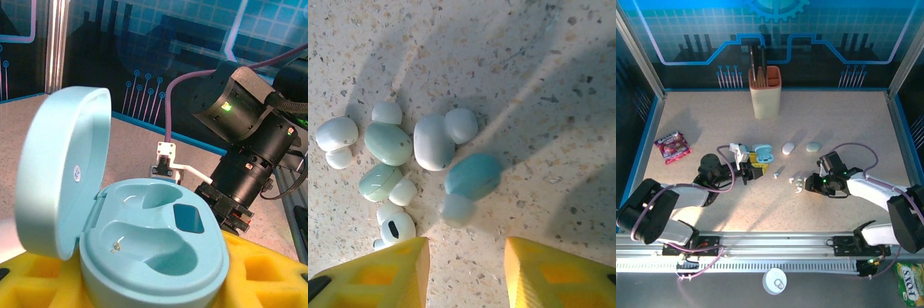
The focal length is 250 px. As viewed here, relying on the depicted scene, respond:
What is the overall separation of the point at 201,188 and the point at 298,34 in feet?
1.77

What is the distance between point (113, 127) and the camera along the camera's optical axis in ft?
2.18

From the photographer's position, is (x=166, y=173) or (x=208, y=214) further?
(x=166, y=173)

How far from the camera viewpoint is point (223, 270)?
6.0 centimetres

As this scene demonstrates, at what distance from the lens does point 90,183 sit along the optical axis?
0.295 ft

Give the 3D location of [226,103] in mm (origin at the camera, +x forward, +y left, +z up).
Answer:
(242, -70, 49)

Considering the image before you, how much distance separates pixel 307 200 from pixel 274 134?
376 mm

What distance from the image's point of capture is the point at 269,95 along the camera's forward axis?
254 mm

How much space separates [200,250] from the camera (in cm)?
6.2

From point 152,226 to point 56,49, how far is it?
829 millimetres

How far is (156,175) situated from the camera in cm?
30.0

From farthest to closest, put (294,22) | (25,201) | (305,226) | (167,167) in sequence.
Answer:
(294,22), (305,226), (167,167), (25,201)

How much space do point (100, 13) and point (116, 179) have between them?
52.2 centimetres

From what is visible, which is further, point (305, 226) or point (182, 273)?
point (305, 226)

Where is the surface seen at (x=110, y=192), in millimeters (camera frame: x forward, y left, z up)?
(85, 15, -13)

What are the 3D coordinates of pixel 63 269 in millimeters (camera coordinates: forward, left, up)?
(62, 23, -29)

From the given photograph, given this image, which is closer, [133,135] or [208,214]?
[208,214]

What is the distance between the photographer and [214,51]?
65.4cm

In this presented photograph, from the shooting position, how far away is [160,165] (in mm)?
298

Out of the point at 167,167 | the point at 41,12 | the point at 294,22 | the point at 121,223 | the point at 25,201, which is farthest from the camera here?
the point at 41,12

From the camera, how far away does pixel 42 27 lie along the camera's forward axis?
71.2 cm

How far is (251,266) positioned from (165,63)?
695mm

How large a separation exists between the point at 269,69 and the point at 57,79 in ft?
2.07
